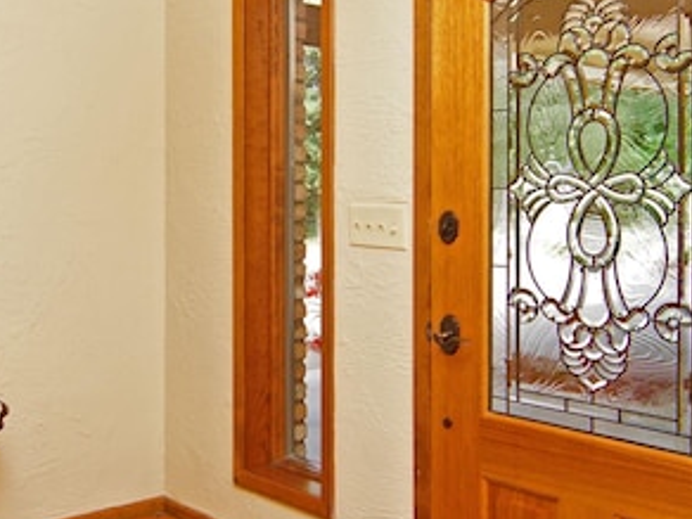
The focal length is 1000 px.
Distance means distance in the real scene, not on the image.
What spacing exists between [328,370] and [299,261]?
1.91 ft

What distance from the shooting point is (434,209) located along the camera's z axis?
2.64m

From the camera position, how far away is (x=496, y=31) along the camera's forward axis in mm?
2513

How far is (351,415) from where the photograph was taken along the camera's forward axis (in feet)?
9.59

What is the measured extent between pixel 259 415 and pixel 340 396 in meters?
0.56

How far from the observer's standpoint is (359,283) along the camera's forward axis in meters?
2.89

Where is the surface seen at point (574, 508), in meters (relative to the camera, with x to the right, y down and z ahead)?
(0.53, 0.58, 2.37)

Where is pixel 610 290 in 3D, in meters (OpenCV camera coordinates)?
(0.60, 0.07, 2.32)

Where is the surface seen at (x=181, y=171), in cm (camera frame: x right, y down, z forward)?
(-60, -32, 361)

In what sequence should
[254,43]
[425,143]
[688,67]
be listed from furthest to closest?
[254,43] → [425,143] → [688,67]

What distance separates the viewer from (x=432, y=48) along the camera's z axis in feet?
8.63

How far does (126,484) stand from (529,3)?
2.26 meters

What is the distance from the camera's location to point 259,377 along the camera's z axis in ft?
11.2

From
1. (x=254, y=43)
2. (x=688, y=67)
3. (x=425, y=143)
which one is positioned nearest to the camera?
(x=688, y=67)

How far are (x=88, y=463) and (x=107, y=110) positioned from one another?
1.27 metres

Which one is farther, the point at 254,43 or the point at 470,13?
the point at 254,43

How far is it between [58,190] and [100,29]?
0.59 metres

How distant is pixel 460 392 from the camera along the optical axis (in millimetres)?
2592

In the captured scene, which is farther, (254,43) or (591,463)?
(254,43)

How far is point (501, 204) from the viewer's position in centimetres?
251

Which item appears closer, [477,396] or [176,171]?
[477,396]

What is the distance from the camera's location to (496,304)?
99.6 inches

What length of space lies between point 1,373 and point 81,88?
102cm
